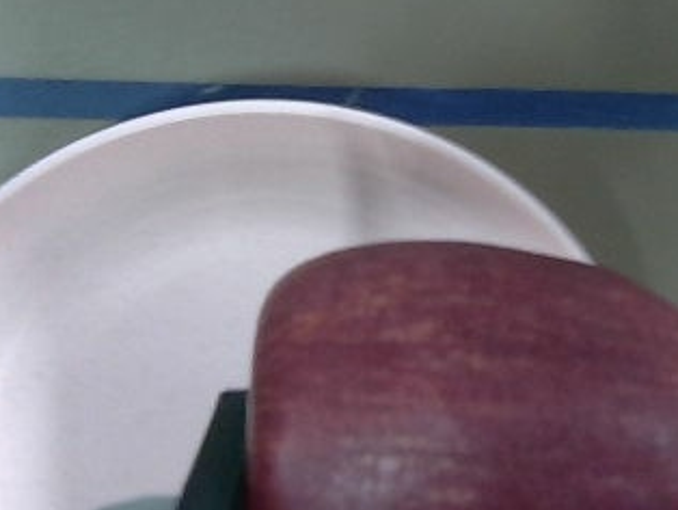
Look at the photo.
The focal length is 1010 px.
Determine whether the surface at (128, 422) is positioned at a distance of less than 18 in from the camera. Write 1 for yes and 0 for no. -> 1
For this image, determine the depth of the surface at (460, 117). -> The distance between the camera and the surface at (460, 117) comes out to 10.3 in.
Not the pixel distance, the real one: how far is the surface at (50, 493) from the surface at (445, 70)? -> A straight line from the surface at (50, 493) to the surface at (445, 70) would be 6.1 in long.
